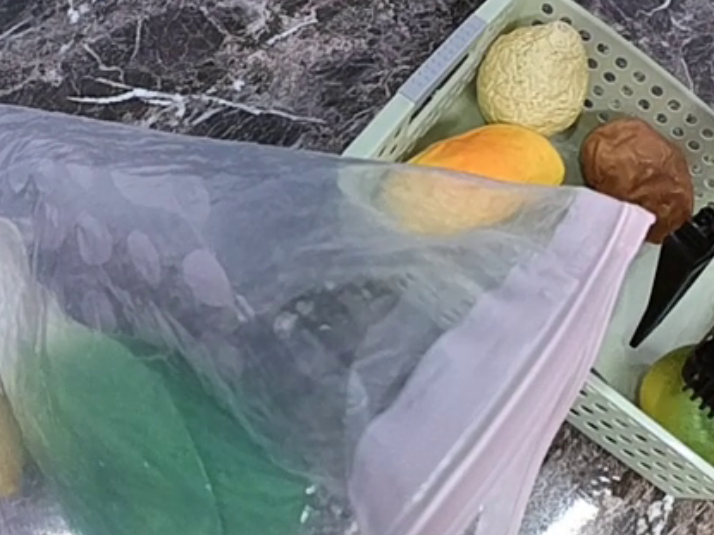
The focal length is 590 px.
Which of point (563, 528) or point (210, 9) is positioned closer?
point (563, 528)

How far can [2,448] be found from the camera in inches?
9.12

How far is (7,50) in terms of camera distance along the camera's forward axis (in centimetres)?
34.9

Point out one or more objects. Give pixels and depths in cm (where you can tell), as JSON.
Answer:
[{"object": "brown potato", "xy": [635, 167], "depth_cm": 33.5}, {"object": "clear zip-top bag", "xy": [240, 336]}]

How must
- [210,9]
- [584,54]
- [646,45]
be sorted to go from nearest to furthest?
[584,54]
[210,9]
[646,45]

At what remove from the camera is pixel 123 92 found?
1.154 feet

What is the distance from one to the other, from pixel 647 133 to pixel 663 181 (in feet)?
0.107

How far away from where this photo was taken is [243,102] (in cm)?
36.3

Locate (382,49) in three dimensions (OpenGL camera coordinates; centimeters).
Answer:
(1.8, 15.3, -39.5)

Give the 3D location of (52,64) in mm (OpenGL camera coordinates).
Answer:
(-209, 137, -351)

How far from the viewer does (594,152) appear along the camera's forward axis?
345 mm

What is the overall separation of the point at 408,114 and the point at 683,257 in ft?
0.507

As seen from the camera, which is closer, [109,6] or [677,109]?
[677,109]

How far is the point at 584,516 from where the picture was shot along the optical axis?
0.310m

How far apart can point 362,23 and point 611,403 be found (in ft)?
0.996

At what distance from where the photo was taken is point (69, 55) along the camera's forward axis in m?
0.355

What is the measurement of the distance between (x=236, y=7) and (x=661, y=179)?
0.311m

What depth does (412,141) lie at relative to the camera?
339mm
